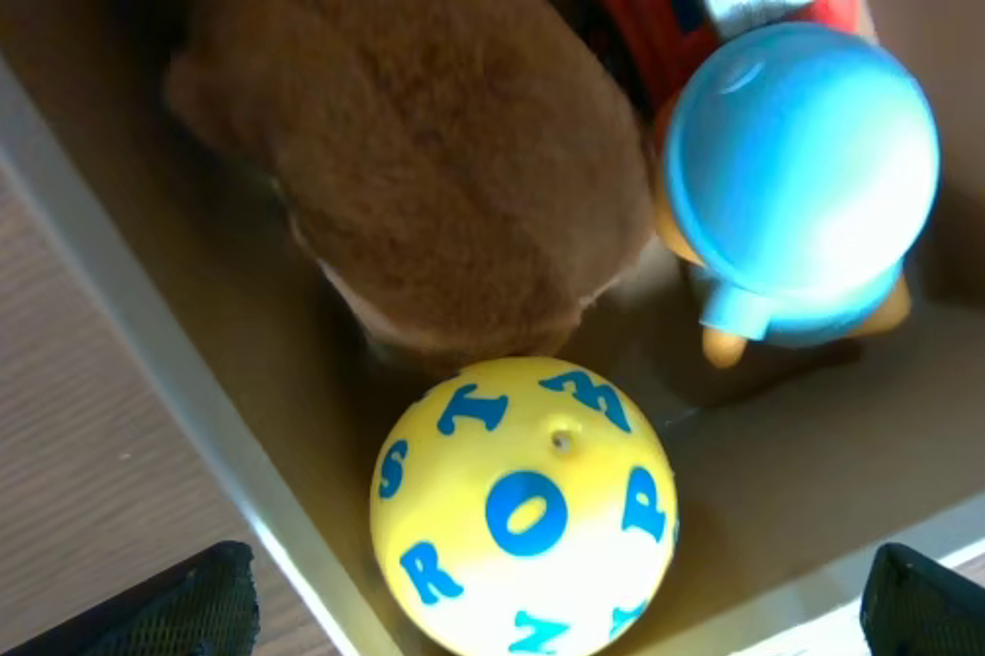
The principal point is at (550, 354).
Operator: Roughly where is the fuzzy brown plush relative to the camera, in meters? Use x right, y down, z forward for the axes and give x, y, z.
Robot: [-0.020, -0.041, 0.113]
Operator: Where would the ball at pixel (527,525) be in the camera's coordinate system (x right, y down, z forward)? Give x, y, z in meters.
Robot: [-0.004, 0.029, 0.108]
